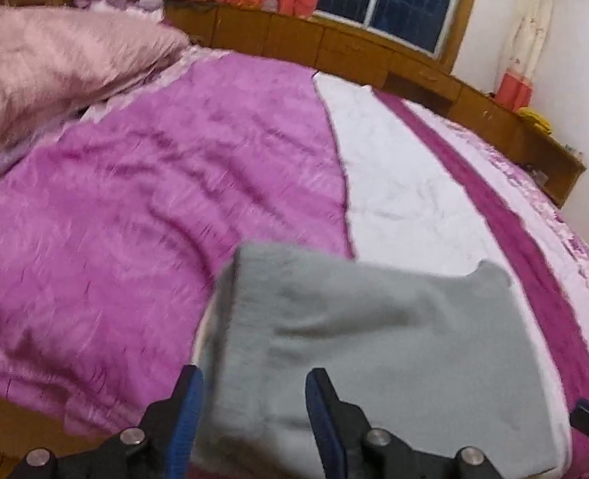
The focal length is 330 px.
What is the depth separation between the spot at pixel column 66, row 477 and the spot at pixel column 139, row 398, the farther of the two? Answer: 0.10 meters.
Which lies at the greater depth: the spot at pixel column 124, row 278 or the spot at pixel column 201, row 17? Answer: The spot at pixel column 201, row 17.
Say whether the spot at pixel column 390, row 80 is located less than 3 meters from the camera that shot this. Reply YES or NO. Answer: YES.
